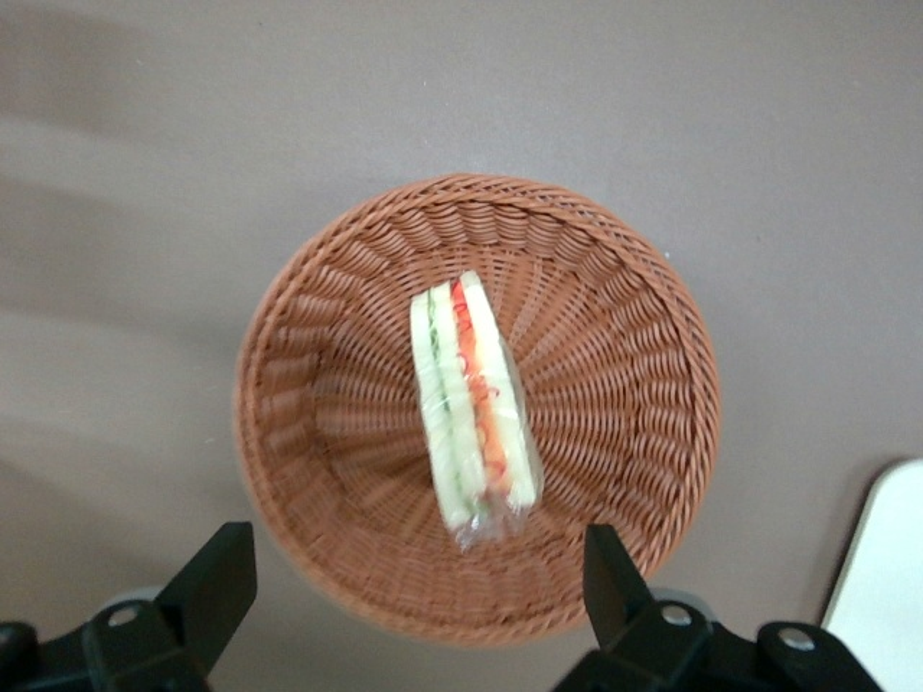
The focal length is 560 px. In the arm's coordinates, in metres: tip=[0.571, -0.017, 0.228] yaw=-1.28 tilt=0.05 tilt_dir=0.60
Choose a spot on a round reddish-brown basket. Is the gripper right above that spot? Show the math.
Round reddish-brown basket: at (620, 433)
Where the gripper would land: (443, 428)
Gap right in the picture ≈ 0.114 m
Gap up in the picture ≈ -0.028 m
Picture right, in the arm's axes = (cos(yaw), sin(yaw)) = (cos(-1.28), sin(-1.28)) = (0.287, -0.958)
Picture up, in the arm's axes = (-sin(yaw), cos(yaw)) = (0.958, 0.287)
Move = gap right × picture right + gap up × picture up = 0.114 × (0.287, -0.958) + (-0.028) × (0.958, 0.287) = (0.006, -0.117) m
Goal = tip + move = (0.571, -0.017) + (0.006, -0.117) = (0.577, -0.134) m
Length of the move = √(0.006² + (-0.117)²) = 0.117 m
Lined up (within 0.02 m)? 0.117 ≥ 0.02, so no
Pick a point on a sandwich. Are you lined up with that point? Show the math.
Sandwich: at (470, 415)
Where the gripper would land: (443, 428)
Gap right in the picture ≈ 0.014 m
Gap up in the picture ≈ 0.007 m
Picture right, in the arm's axes = (cos(yaw), sin(yaw)) = (cos(-1.28), sin(-1.28)) = (0.287, -0.958)
Picture up, in the arm's axes = (-sin(yaw), cos(yaw)) = (0.958, 0.287)
Move = gap right × picture right + gap up × picture up = 0.014 × (0.287, -0.958) + 0.007 × (0.958, 0.287) = (0.011, -0.011) m
Goal = tip + move = (0.571, -0.017) + (0.011, -0.011) = (0.582, -0.028) m
Length of the move = √(0.011² + (-0.011)²) = 0.016 m
Lined up (within 0.02 m)? 0.016 < 0.02, so yes
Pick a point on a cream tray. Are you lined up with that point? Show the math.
Cream tray: at (891, 577)
Where the gripper would land: (443, 428)
Gap right in the picture ≈ 0.318 m
Gap up in the picture ≈ -0.143 m
Picture right, in the arm's axes = (cos(yaw), sin(yaw)) = (cos(-1.28), sin(-1.28)) = (0.287, -0.958)
Picture up, in the arm's axes = (-sin(yaw), cos(yaw)) = (0.958, 0.287)
Move = gap right × picture right + gap up × picture up = 0.318 × (0.287, -0.958) + (-0.143) × (0.958, 0.287) = (-0.046, -0.346) m
Goal = tip + move = (0.571, -0.017) + (-0.046, -0.346) = (0.525, -0.363) m
Length of the move = √((-0.046)² + (-0.346)²) = 0.349 m
Lined up (within 0.02 m)? 0.349 ≥ 0.02, so no
